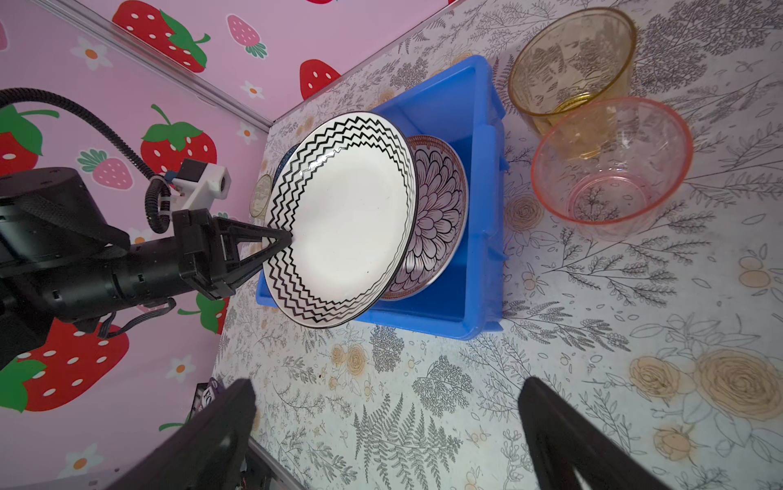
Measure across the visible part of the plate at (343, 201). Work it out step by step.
Actual size ≈ 20.3 cm
Edge pixels: (319, 327), (360, 112)
Size in the image = √((360 − 319)² + (327 − 112)²) = 219 px
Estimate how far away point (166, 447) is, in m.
0.065
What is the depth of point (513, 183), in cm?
31.1
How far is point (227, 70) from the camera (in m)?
0.702
